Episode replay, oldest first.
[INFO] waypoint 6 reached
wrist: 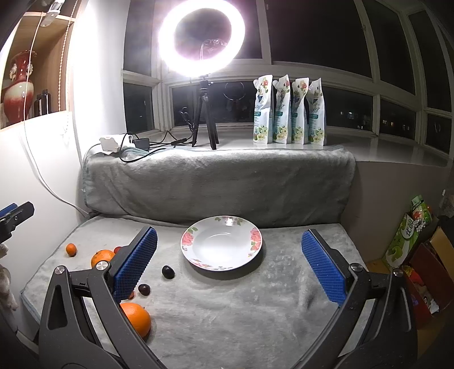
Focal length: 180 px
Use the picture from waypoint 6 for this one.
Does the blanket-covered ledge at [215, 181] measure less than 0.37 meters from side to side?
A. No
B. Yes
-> B
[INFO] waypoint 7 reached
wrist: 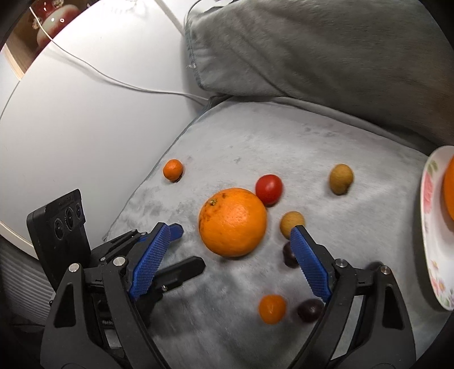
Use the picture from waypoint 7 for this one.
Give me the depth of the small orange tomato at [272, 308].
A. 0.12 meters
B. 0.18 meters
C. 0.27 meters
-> A
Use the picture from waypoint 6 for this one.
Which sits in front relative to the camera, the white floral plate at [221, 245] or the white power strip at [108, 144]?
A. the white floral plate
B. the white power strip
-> A
